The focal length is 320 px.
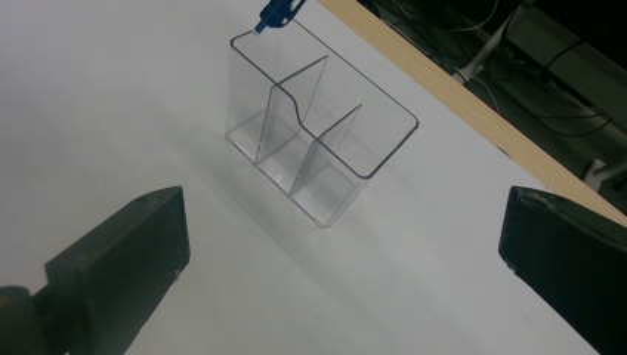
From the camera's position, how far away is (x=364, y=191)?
302mm

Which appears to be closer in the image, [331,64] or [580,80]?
[331,64]

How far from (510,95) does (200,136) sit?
1.831 meters

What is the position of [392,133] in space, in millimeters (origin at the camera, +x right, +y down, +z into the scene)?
(58, -31, 233)

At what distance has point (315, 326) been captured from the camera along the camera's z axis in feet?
0.756

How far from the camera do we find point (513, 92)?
1691mm

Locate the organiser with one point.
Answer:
[318,124]

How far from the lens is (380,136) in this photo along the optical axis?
0.241m

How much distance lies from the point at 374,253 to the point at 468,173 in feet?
0.513

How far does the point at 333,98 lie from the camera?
0.256 m

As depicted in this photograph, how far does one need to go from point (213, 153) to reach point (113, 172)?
78mm

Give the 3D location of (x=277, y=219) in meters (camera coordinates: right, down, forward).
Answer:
(-0.029, 0.035, 0.265)

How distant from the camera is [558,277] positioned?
0.071 m

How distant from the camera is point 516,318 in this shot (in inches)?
10.86

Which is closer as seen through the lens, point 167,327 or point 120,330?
point 120,330

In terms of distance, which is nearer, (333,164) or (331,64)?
(333,164)

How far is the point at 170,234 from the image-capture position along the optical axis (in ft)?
0.260

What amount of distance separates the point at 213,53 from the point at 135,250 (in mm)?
320
